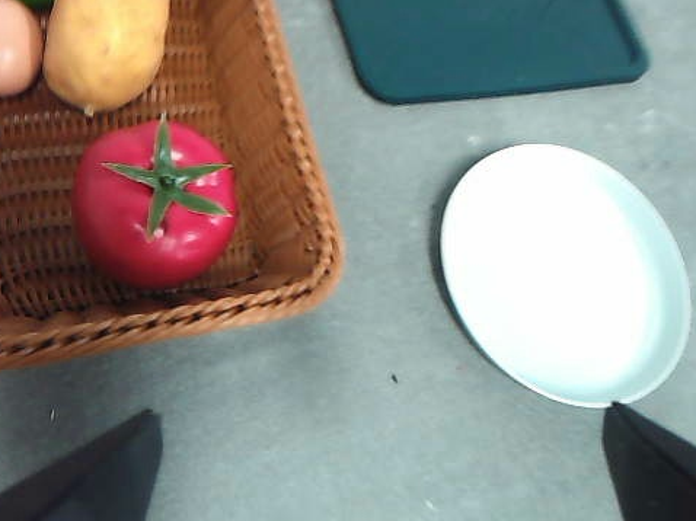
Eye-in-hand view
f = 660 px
**Question:** What is the distance between the camera and the surface at (297, 37)? Answer in a sentence.
**Answer:** The surface at (297, 37) is at a depth of 46.3 centimeters.

**Question:** What is the distance between the camera and the surface at (284, 229)? Answer in a sentence.
**Answer:** The surface at (284, 229) is at a depth of 36.8 centimeters.

**Question:** What is the distance between the camera and the surface at (516, 367)? Answer in a sentence.
**Answer:** The surface at (516, 367) is at a depth of 41.0 centimeters.

**Question:** What is the distance between the camera and the surface at (543, 485)? Answer in a sentence.
**Answer:** The surface at (543, 485) is at a depth of 39.2 centimeters.

